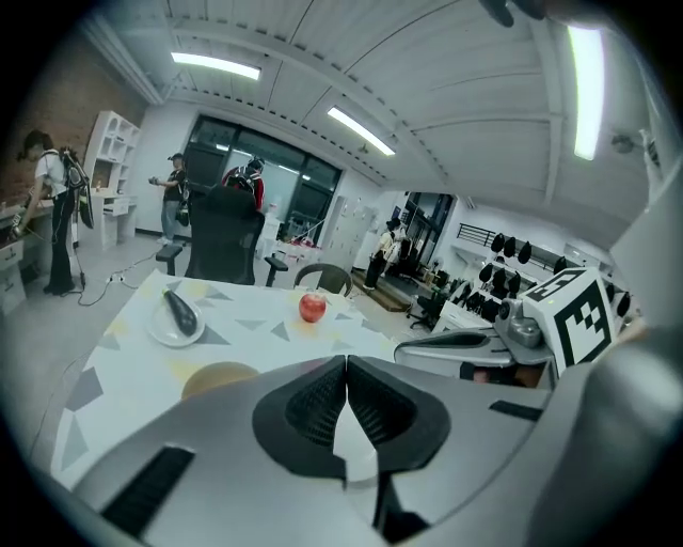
Please tell me the depth of the spot at (391, 146) as seen from the camera. In centimetres, please. Write numbers in words. -> two hundred four centimetres
Does the spot at (252, 254) appear deeper in the image than the spot at (384, 214)? Write 1 for yes and 0 for no. -> 0
How far does the spot at (354, 265) lie from the point of view of this shot? In centimetres, please. Write numbers in words. -> four hundred eight centimetres
Next: the spot at (481, 206) or the spot at (451, 368), which is closer to the camera? -> the spot at (451, 368)
What's the distance between the spot at (391, 146) and the spot at (354, 265)? In centimetres, please. Write numbers in words. -> two hundred seventy-one centimetres
The spot at (302, 140) is less than 500 centimetres from camera, true? Write 1 for yes and 0 for no. -> 1
